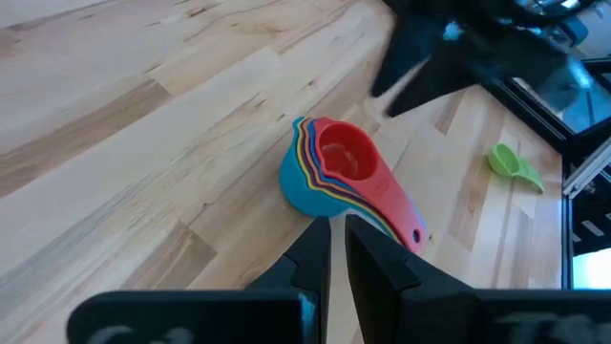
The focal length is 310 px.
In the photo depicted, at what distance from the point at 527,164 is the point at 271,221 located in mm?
445

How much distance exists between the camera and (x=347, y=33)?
0.484 metres

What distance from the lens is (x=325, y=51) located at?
437 millimetres

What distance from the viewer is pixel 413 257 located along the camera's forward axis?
7.3 centimetres

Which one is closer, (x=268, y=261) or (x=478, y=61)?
(x=478, y=61)

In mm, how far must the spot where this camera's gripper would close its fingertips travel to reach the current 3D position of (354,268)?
21

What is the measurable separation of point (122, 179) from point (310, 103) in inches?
8.59

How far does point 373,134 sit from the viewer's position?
395 mm

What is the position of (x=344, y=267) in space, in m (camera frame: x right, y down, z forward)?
(0.034, 0.088, 0.295)

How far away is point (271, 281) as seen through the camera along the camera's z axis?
6.2 centimetres

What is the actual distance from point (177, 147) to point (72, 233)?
10.3 cm

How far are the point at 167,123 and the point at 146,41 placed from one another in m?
0.105

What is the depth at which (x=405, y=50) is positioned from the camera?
25.8 centimetres

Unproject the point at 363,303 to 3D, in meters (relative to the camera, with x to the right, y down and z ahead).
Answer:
(0.015, 0.034, 0.083)

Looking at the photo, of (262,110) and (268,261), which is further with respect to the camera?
(262,110)

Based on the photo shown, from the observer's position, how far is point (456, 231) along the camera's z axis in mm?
375

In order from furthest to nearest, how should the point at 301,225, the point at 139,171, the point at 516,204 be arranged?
the point at 516,204
the point at 301,225
the point at 139,171

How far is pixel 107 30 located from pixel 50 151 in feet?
0.481

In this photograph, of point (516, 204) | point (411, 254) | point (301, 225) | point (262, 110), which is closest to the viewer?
point (411, 254)

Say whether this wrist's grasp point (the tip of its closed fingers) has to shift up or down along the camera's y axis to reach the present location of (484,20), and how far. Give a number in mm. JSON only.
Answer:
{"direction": "up", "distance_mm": 126}

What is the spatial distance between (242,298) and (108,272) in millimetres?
227

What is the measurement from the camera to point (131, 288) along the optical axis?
21.4 centimetres

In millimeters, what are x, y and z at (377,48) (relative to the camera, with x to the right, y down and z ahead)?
(113, -206, 501)

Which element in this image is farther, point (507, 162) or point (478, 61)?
point (507, 162)

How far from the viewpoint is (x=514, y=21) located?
21.1cm

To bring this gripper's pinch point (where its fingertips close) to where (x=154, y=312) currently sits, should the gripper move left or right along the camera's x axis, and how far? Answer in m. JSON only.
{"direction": "left", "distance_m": 0.028}

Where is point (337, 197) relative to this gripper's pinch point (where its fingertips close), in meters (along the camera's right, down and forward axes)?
(0.014, -0.001, 0.147)
